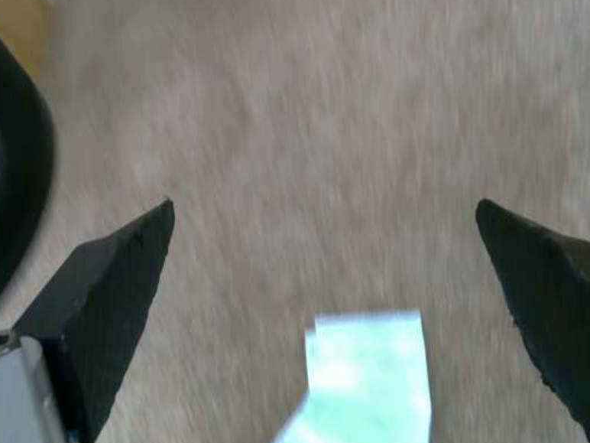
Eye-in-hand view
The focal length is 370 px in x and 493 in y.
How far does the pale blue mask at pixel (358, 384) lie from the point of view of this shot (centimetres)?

28.3 centimetres.

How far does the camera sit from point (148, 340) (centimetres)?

36.9 centimetres.

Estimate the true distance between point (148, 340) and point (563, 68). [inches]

16.6 inches.

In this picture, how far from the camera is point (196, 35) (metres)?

0.512 metres.

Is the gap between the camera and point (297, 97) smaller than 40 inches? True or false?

True.

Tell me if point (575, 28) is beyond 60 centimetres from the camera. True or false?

False.

